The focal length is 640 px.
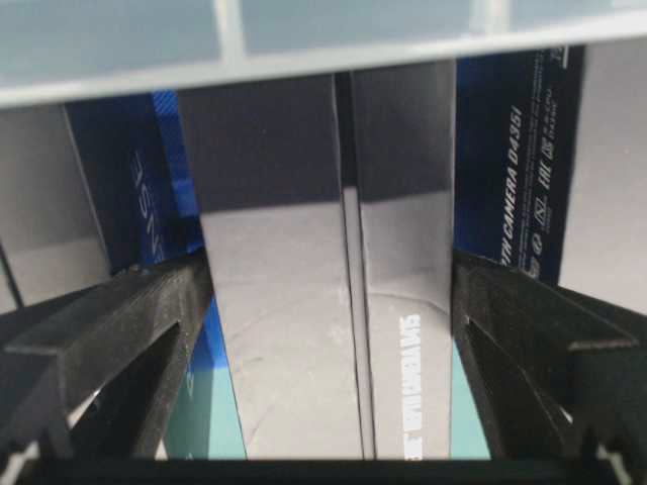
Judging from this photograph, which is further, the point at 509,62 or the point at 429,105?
the point at 509,62

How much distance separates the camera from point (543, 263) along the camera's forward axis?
159 mm

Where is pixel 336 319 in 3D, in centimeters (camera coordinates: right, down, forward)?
(0.6, 2.0, 15.4)

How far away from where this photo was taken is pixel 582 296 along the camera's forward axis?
0.388ft

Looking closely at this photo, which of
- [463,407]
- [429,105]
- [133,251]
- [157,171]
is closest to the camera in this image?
[429,105]

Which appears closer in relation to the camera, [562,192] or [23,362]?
[23,362]

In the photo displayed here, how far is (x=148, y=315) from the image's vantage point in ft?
0.40

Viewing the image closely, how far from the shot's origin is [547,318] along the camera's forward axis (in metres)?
0.11

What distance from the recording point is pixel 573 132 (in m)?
0.14

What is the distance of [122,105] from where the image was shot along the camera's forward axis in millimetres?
175

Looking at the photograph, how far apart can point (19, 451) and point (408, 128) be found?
9.0cm

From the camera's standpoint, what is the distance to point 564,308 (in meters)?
0.11

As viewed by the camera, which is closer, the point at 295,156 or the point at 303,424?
the point at 295,156

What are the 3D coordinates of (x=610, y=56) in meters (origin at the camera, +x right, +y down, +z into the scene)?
(0.059, -0.036, 0.127)

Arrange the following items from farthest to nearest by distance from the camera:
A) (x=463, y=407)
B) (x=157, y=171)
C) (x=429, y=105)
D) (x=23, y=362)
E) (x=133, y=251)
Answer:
(x=463, y=407) → (x=157, y=171) → (x=133, y=251) → (x=429, y=105) → (x=23, y=362)

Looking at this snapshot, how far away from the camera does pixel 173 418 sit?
0.18 m

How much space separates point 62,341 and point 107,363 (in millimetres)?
10

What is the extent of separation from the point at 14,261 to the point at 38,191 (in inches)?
0.72

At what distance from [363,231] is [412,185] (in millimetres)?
15

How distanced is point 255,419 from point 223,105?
8.5 centimetres

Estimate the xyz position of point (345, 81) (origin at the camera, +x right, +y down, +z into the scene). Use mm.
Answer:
(7, -31, 128)

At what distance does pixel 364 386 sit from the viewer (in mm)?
166
